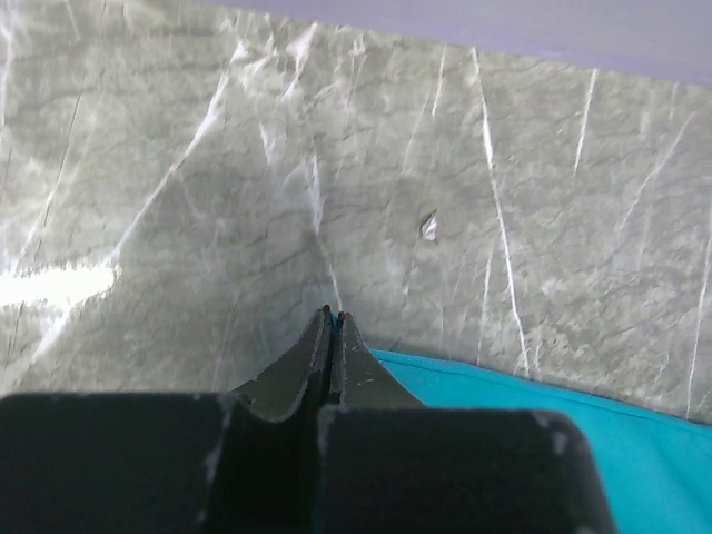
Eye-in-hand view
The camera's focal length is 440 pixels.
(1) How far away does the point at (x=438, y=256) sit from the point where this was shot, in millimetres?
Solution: 215
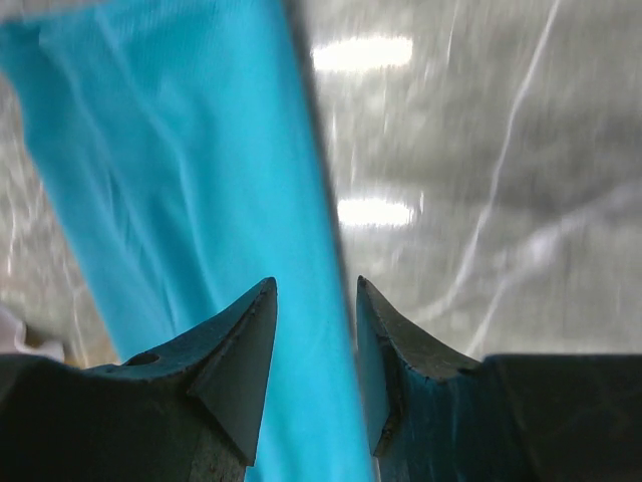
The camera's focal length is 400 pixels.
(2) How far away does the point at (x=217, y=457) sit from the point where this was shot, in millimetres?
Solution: 76
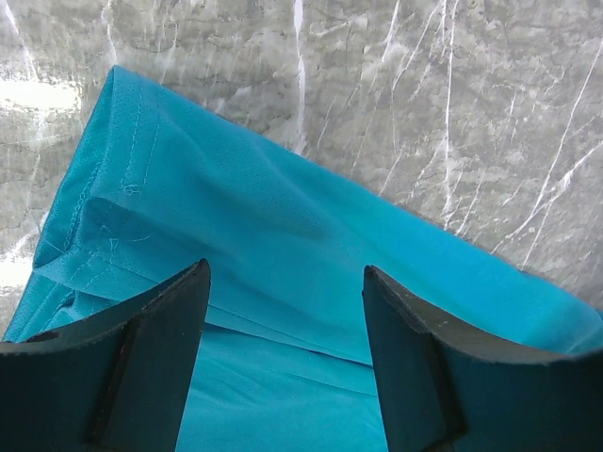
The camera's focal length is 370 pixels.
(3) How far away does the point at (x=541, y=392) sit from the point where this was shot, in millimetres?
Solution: 45
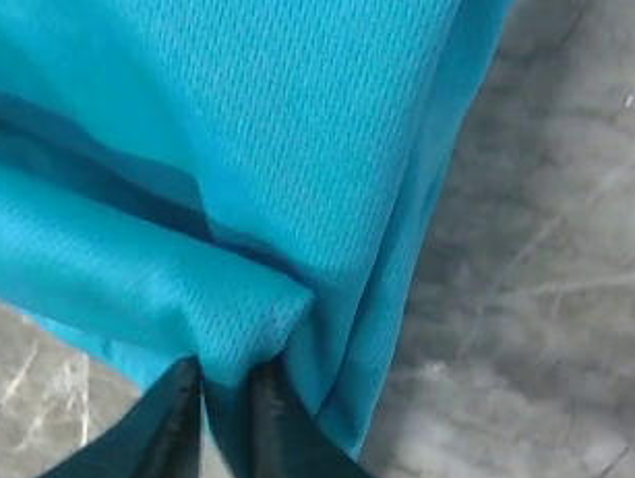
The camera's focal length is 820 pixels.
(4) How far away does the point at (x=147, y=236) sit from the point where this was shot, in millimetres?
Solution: 147
